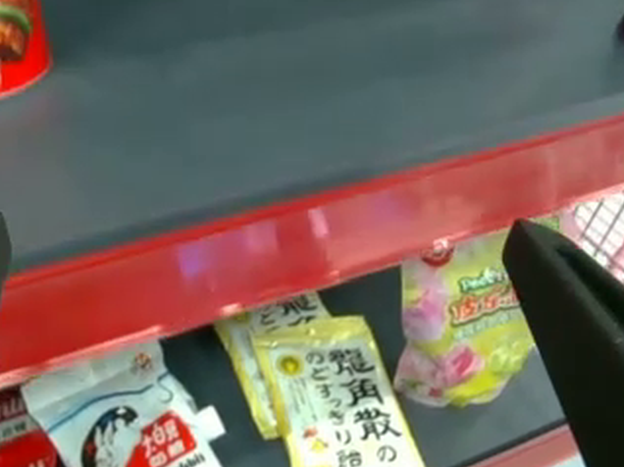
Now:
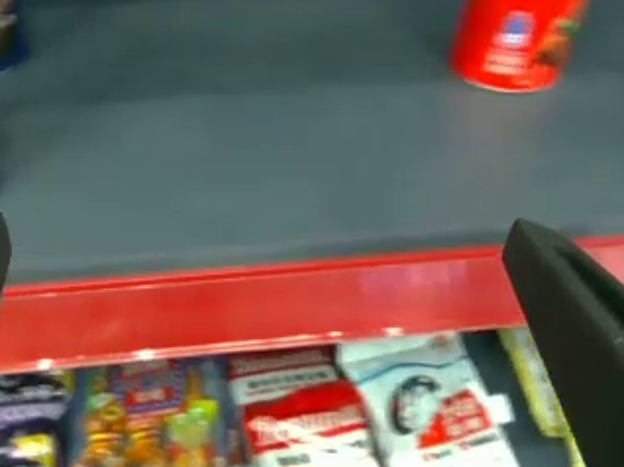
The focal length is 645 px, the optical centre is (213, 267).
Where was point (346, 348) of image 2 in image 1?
[31, 391]
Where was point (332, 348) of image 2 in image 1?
[20, 393]
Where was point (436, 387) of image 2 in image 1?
[134, 417]
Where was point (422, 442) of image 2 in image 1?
out of view
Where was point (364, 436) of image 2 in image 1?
out of view
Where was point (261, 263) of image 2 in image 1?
out of view
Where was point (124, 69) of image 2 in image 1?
out of view
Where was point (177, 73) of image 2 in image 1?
out of view
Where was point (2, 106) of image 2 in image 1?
out of view
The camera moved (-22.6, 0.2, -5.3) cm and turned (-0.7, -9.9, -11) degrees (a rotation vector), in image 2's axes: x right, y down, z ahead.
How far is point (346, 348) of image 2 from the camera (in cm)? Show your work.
Same point in image 1: (31, 391)
Lens distortion: small
Without the rotation = (31, 391) rotated by (0.7, 9.9, 11) degrees = (128, 353)
Shift in x = 128 − 346 = -218 px
Pixels from centre = 128 − 213 = -85 px
Depth = (focal length × move right − pixels from centre × move ahead) / shift = (645 × (-22.6) − (-85) × (-5.3)) / (-218) = (-14577 − 450.5) / (-218) = -15027.5 / (-218) = 68.9 cm
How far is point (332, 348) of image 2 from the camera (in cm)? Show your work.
Same point in image 1: (20, 393)
Lens distortion: small
Without the rotation = (20, 393) rotated by (0.7, 9.9, 11) degrees = (118, 353)
Shift in x = 118 − 332 = -214 px
Pixels from centre = 118 − 213 = -95 px
Depth = (focal length × move right − pixels from centre × move ahead) / shift = (645 × (-22.6) − (-95) × (-5.3)) / (-214) = (-14577 − 503.5) / (-214) = -15080.5 / (-214) = 70.5 cm
